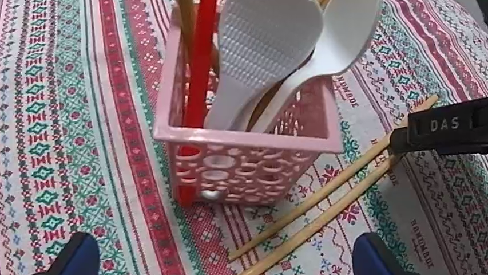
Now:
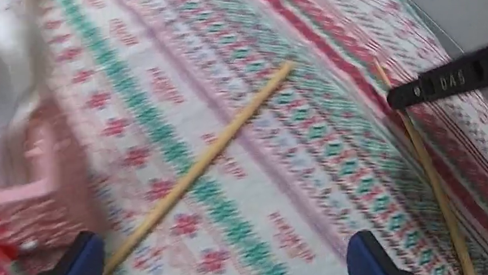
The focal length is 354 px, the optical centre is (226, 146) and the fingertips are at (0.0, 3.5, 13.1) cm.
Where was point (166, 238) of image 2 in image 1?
[329, 219]
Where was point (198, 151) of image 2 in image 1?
[365, 151]
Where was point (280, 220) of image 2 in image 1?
[416, 228]
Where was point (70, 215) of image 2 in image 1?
[281, 175]
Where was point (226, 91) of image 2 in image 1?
[392, 109]
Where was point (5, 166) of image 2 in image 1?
[244, 112]
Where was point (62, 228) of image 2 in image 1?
[260, 187]
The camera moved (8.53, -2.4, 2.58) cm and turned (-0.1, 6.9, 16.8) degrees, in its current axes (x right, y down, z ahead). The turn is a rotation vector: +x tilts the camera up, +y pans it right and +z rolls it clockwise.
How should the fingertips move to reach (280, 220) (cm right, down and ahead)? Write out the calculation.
In image 1: (416, 228)
Lens distortion: too large to triangulate
Estimated depth ≈ 20.6 cm
Right of the camera = (x - centre x) * depth / focal length = (280 - 226) * 20.6 / 354 = 3.1 cm
Down from the camera = (y - centre y) * depth / focal length = (220 - 146) * 20.6 / 354 = 4.3 cm
From the fingertips = (right, down, depth) - fingertips = (3.1, 4.3, 20.6) - (0.0, 3.5, 13.1) = (3.1, 0.8, 7.5) cm
Would the fingertips close on that exact spot? no
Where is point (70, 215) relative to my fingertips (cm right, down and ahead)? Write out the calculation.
In image 1: (281, 175)
Lens distortion: too large to triangulate
Estimated depth ≈ 14.8 cm
Right of the camera ≈ -7.1 cm
Down from the camera ≈ 3.1 cm
From the fingertips = (right, down, depth) - fingertips = (-7.1, 3.1, 14.8) - (0.0, 3.5, 13.1) = (-7.1, -0.4, 1.7) cm
Would the fingertips close on that exact spot? no
